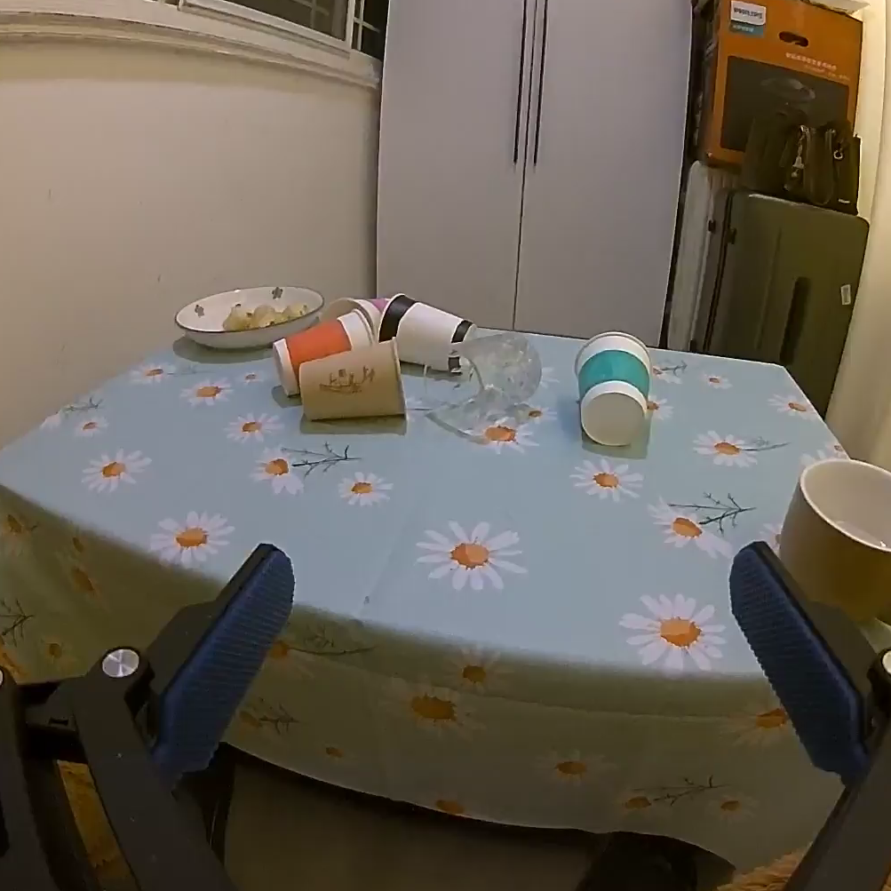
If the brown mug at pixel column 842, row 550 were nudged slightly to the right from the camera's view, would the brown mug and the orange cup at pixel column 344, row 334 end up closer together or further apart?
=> further apart
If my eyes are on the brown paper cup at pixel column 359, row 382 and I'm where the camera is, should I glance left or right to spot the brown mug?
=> right
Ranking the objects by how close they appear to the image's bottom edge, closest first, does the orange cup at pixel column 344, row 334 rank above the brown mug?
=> no
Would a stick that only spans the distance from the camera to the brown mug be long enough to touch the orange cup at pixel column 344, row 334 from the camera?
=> no
